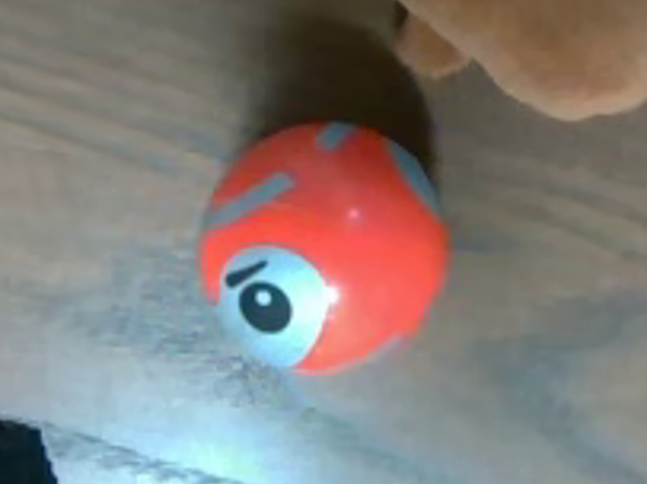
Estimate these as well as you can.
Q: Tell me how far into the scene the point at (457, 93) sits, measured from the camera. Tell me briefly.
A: About 28.4cm from the camera.
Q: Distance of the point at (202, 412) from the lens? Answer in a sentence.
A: It's 29.1cm away.
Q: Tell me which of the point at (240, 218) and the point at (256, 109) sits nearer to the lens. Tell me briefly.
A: Closer: the point at (240, 218)
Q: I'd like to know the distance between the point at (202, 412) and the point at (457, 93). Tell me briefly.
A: Around 10.8cm, point to point.
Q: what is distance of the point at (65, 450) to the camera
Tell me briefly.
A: Somewhere near 29.2cm.
